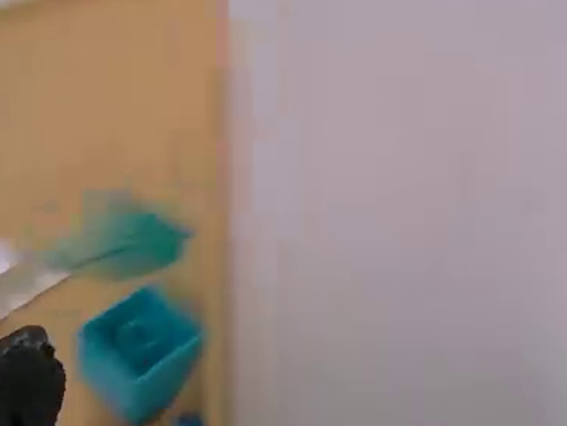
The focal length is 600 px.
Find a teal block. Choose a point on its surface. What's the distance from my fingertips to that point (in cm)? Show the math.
Where the fingertips would meet: pixel (342, 362), depth ≈ 9.5 cm
Teal block: pixel (142, 355), depth ≈ 20.4 cm
Forward = object depth - fingertip depth = 20.4 - 9.5 = 10.9 cm
Right of the fingertips ≈ -6.8 cm
Down from the fingertips ≈ 3.7 cm
Straight-line distance = √(forward² + right² + down²) = √(10.9² + (-6.8)² + 3.7²) = 13.4 cm
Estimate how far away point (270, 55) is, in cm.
26.4
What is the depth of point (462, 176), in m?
0.22
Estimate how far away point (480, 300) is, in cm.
20.5
